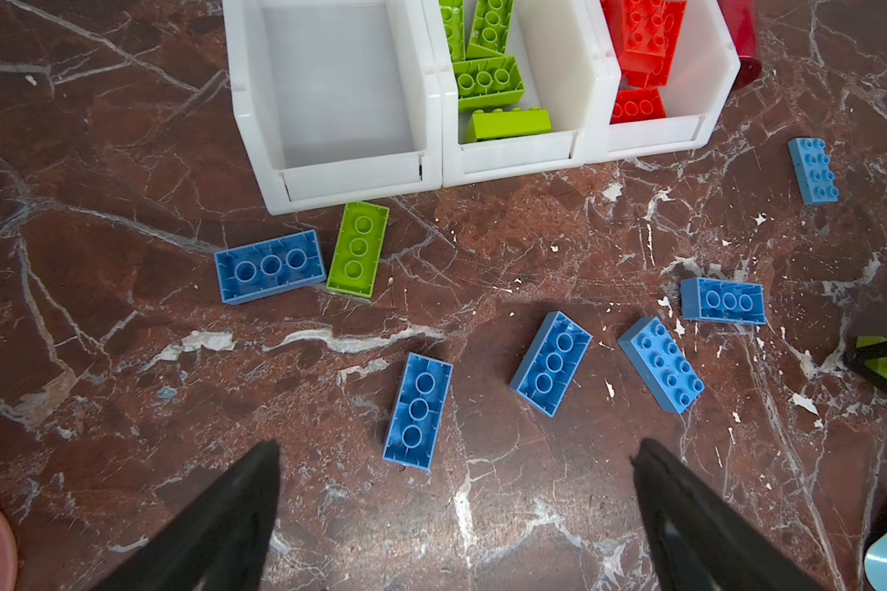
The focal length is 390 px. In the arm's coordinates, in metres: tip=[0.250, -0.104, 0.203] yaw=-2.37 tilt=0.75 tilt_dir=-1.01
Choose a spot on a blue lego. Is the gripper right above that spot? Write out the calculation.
Blue lego: pixel (652, 351)
Going straight down, the gripper lands at: (401, 395)
Offset right in the image ≈ 0.193 m
Offset up in the image ≈ 0.025 m
Image right, in the arm's axes = (cos(yaw), sin(yaw)) = (cos(-2.37), sin(-2.37)) = (-0.717, -0.697)
Image up, in the arm's axes = (-sin(yaw), cos(yaw)) = (0.697, -0.717)
Move = offset right · image right + offset up · image up = 0.193 · (-0.717, -0.697) + 0.025 · (0.697, -0.717) = (-0.121, -0.152) m
New position = tip + move = (0.250, -0.104) + (-0.121, -0.152) = (0.129, -0.256) m
Distance to move = √((-0.121)² + (-0.152)²) = 0.194 m
Lined up (within 0.02 m)? 0.194 ≥ 0.02, so no
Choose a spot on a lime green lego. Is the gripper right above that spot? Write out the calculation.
Lime green lego: pixel (352, 275)
Going straight down, the gripper lands at: (401, 395)
Offset right in the image ≈ -0.037 m
Offset up in the image ≈ 0.077 m
Image right, in the arm's axes = (cos(yaw), sin(yaw)) = (cos(-2.37), sin(-2.37)) = (-0.717, -0.697)
Image up, in the arm's axes = (-sin(yaw), cos(yaw)) = (0.697, -0.717)
Move = offset right · image right + offset up · image up = -0.037 · (-0.717, -0.697) + 0.077 · (0.697, -0.717) = (0.080, -0.029) m
New position = tip + move = (0.250, -0.104) + (0.080, -0.029) = (0.330, -0.133) m
Distance to move = √(0.080² + (-0.029)²) = 0.085 m
Lined up (within 0.02 m)? 0.085 ≥ 0.02, so no
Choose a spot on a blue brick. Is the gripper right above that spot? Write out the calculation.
Blue brick: pixel (541, 380)
Going straight down, the gripper lands at: (401, 395)
Offset right in the image ≈ 0.102 m
Offset up in the image ≈ 0.007 m
Image right, in the arm's axes = (cos(yaw), sin(yaw)) = (cos(-2.37), sin(-2.37)) = (-0.717, -0.697)
Image up, in the arm's axes = (-sin(yaw), cos(yaw)) = (0.697, -0.717)
Move = offset right · image right + offset up · image up = 0.102 · (-0.717, -0.697) + 0.007 · (0.697, -0.717) = (-0.068, -0.076) m
New position = tip + move = (0.250, -0.104) + (-0.068, -0.076) = (0.182, -0.180) m
Distance to move = √((-0.068)² + (-0.076)²) = 0.102 m
Lined up (within 0.02 m)? 0.102 ≥ 0.02, so no
